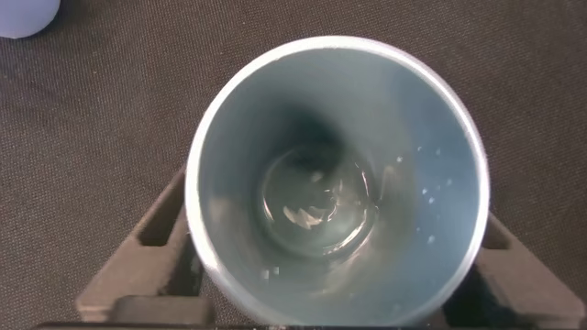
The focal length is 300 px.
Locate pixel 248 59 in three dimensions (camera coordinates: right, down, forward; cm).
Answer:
(-2.6, -6.6, 18.0)

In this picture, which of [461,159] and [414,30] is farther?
[414,30]

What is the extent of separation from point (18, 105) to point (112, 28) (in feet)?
0.235

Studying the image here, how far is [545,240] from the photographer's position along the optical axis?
0.166 meters

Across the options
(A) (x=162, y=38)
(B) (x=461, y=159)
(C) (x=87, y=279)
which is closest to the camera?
(B) (x=461, y=159)

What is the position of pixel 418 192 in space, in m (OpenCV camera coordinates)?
(0.047, 0.009, 0.109)

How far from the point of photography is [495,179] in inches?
6.76

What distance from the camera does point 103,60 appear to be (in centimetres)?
18.0

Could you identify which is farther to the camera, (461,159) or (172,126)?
(172,126)

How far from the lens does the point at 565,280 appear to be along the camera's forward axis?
0.536 ft

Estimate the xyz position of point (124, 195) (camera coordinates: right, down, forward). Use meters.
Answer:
(-0.094, 0.015, 0.167)

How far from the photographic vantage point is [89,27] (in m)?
0.184

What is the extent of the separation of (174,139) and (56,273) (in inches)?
3.81

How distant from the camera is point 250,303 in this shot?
0.071 metres

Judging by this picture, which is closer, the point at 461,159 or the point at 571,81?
the point at 461,159

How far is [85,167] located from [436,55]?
219 millimetres

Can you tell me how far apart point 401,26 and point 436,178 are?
0.127m

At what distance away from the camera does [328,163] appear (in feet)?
0.540

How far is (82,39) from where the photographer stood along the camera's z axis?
18.2 cm

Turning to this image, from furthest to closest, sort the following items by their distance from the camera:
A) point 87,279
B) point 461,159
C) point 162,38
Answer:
point 162,38 > point 87,279 > point 461,159

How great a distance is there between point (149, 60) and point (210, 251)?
0.499ft

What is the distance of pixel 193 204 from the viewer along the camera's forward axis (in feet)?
0.252
